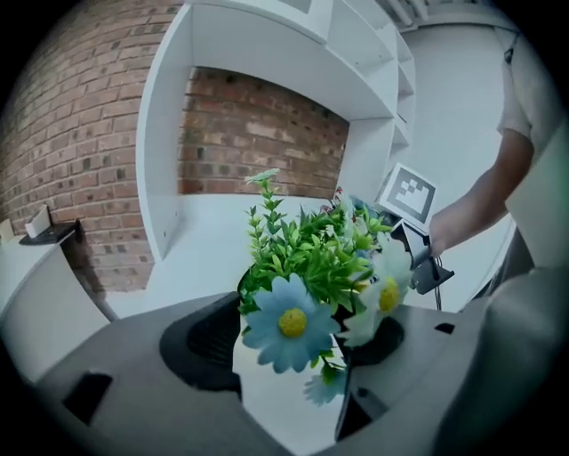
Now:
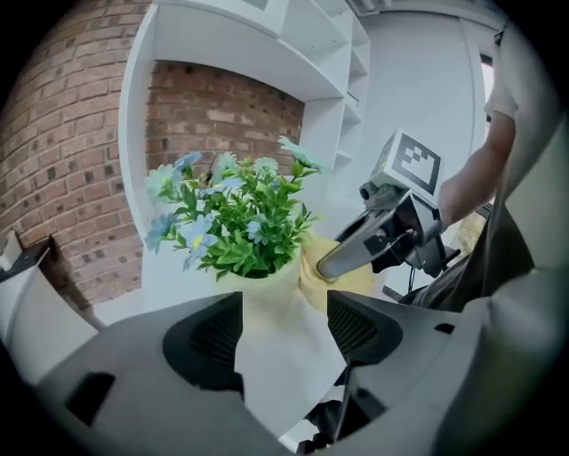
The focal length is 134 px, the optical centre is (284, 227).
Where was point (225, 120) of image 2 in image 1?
[265, 135]
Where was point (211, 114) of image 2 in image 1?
[250, 127]
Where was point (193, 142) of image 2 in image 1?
[229, 154]
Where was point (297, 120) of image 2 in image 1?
[340, 140]
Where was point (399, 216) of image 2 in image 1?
moved
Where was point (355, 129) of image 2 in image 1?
[401, 153]
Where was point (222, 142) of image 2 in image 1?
[260, 157]
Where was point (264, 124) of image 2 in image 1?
[306, 142]
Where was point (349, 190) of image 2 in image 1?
hidden
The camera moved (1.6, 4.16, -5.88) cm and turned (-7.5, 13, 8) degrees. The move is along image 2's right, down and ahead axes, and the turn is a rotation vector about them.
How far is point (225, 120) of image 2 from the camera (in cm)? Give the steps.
Same point in image 1: (265, 135)
Lens distortion: too large to triangulate
Depth by eye ~ 44.7 cm
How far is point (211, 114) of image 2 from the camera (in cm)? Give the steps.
Same point in image 1: (250, 127)
Lens distortion: too large to triangulate
Depth by eye ~ 39.7 cm
